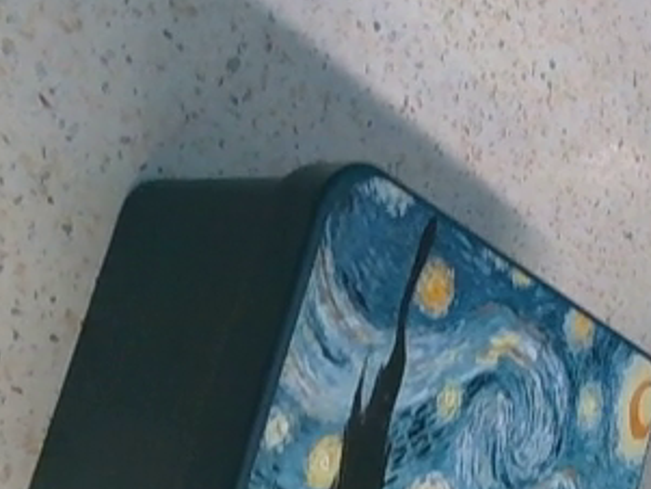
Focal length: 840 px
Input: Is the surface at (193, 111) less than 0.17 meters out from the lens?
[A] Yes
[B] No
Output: B
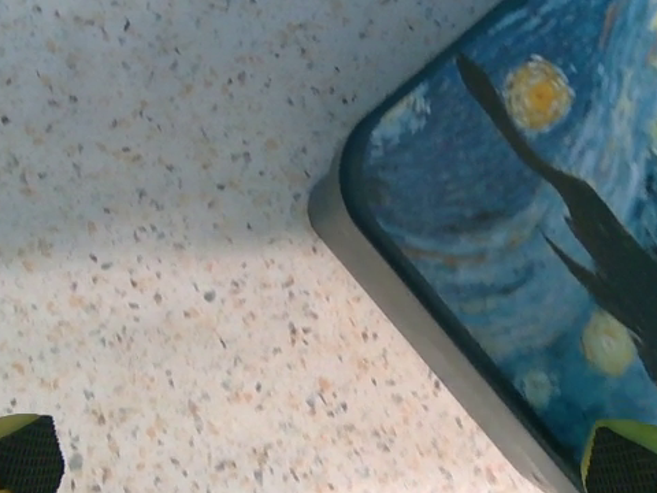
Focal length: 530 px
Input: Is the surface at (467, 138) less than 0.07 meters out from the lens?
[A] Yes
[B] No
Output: B
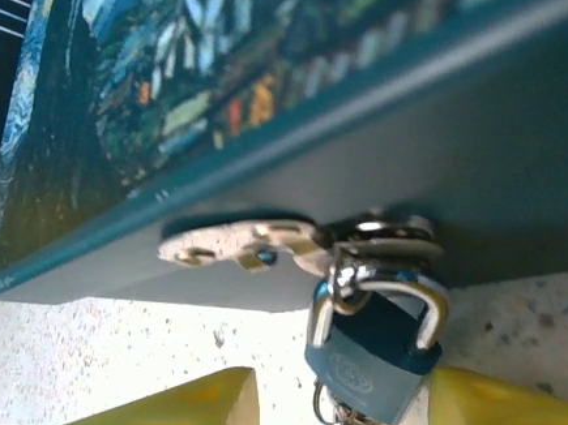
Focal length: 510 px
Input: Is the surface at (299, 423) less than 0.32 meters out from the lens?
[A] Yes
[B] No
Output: A
